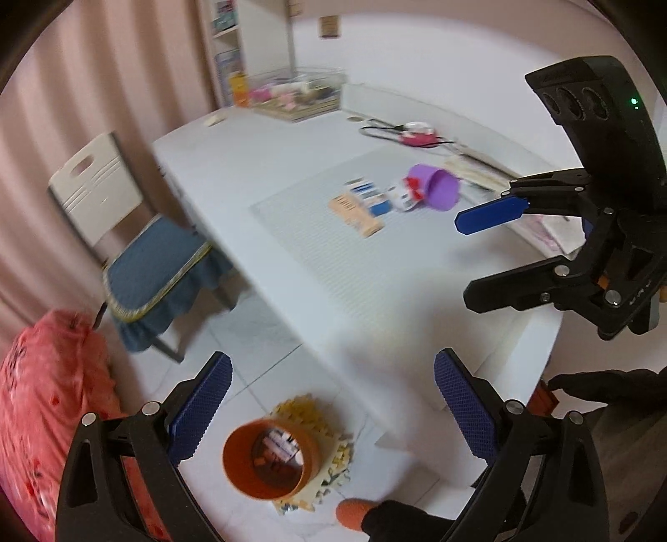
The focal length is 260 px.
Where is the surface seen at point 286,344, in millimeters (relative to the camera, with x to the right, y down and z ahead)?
(-179, 231, 1004)

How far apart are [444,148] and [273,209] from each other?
0.46 m

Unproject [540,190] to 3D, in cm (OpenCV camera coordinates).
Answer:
(14.8, -6.8, 12.6)

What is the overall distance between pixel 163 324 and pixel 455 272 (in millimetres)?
907

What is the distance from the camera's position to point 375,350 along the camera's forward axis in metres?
0.26

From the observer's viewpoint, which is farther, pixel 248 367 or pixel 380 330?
pixel 248 367

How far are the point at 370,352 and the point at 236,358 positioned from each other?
86.3 cm

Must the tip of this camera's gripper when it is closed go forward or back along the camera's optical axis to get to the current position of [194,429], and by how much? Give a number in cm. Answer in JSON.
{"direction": "back", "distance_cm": 6.0}

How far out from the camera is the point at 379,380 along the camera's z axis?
0.24 m

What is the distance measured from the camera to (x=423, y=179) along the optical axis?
1.162ft

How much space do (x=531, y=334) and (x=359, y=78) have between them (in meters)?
0.79

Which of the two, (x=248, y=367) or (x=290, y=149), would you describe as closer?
(x=290, y=149)

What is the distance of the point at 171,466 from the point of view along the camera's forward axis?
0.04 m

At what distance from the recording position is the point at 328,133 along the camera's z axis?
0.58m

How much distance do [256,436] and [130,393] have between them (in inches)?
28.96

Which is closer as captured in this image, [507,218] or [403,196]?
[507,218]

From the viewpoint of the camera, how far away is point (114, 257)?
96.4 centimetres

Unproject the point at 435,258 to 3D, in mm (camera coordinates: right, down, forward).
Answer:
(143, -40, 328)

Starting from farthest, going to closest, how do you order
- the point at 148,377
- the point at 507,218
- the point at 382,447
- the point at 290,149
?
the point at 148,377 > the point at 382,447 > the point at 290,149 > the point at 507,218

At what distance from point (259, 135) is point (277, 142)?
0.10 m

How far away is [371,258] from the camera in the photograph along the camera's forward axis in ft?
1.08

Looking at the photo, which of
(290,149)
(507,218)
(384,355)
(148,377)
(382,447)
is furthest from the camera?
(148,377)

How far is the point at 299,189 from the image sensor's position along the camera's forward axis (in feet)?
1.40

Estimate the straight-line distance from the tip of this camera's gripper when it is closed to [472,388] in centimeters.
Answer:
7.4

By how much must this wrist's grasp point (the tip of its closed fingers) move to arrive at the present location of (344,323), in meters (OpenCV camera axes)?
(0.016, 0.005, 0.152)

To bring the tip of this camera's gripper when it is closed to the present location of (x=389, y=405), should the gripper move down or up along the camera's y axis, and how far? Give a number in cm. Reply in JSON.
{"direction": "down", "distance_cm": 8.2}

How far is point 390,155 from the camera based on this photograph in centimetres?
49.6
